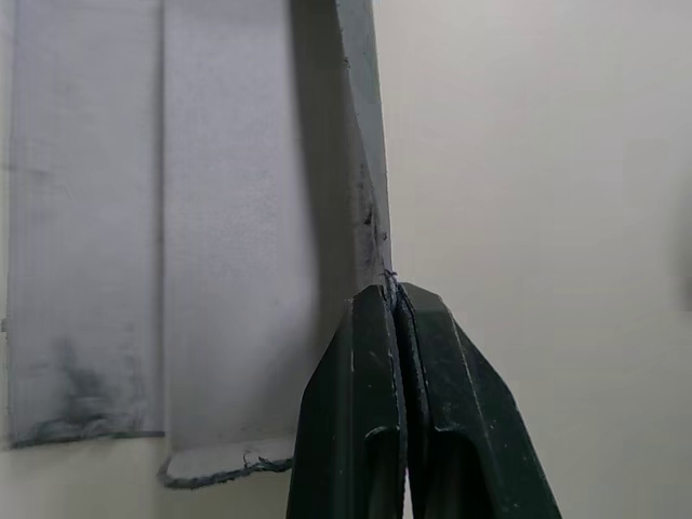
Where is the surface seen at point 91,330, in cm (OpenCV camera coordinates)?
(-6.1, 1.7, 10.1)

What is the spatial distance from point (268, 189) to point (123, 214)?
0.124ft

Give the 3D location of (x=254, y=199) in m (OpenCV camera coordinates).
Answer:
(-0.024, -0.016, 0.111)

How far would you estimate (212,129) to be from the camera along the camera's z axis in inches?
4.48

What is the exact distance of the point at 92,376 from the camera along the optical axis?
0.318 feet

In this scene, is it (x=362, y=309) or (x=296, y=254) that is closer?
(x=362, y=309)

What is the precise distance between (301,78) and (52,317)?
0.288 feet

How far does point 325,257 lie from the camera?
4.30 inches

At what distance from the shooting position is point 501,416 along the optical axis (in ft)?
0.199

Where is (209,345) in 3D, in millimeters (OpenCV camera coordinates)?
(-32, 20, 100)

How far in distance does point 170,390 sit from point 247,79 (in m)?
0.082

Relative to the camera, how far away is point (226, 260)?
10.6 centimetres

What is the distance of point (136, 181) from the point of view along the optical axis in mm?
111

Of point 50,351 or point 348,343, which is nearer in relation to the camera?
point 348,343

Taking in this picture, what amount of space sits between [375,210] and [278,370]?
44 millimetres

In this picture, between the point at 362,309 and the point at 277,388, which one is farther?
the point at 277,388

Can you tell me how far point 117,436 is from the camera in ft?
0.308

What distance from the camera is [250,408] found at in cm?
9.7

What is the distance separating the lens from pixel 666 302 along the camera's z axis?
4.73 inches

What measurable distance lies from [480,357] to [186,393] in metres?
0.065

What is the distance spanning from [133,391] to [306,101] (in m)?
0.085
